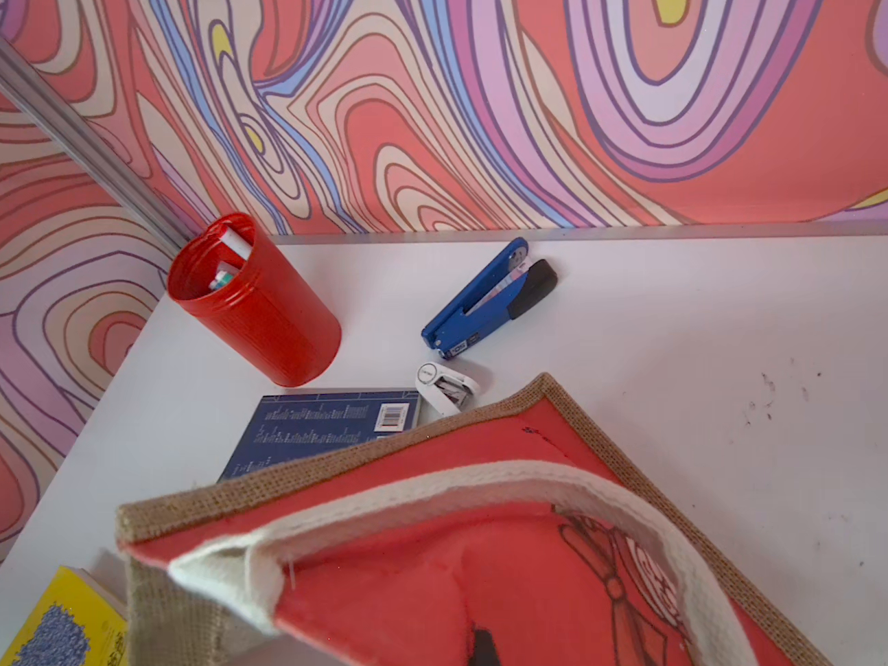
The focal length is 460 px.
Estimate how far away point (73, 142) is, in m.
0.636
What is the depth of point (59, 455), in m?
0.666
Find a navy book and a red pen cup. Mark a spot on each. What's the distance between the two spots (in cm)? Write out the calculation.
Navy book: at (302, 425), depth ≈ 48.5 cm
Red pen cup: at (265, 314), depth ≈ 47.0 cm
Gap in the image plane ≈ 11.1 cm
Depth gap = 48.5 - 47.0 = 1.5 cm
Total distance = sqrt(gap in the image plane^2 + depth gap^2) = sqrt(11.1^2 + 1.5^2) = 11.2 cm
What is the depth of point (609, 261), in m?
0.507
